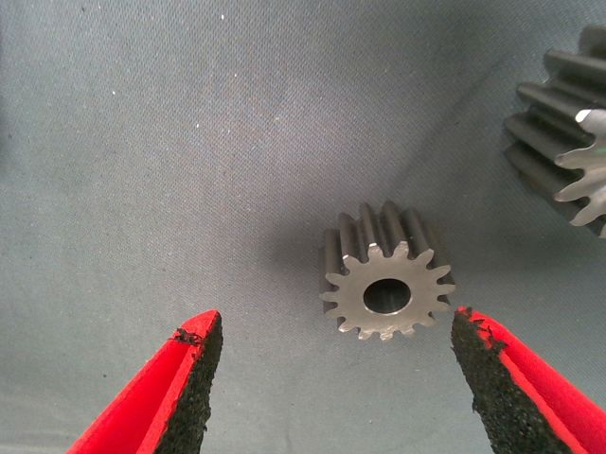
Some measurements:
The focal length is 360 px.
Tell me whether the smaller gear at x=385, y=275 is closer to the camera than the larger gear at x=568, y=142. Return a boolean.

False

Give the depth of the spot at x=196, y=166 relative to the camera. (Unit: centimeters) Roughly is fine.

12 centimeters

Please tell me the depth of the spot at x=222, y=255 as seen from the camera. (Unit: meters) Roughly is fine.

0.13 meters

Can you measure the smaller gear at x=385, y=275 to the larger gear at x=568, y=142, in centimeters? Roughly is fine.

6 centimeters

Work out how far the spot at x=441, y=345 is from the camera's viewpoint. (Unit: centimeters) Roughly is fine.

16 centimeters

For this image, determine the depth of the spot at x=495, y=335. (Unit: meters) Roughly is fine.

0.08 meters

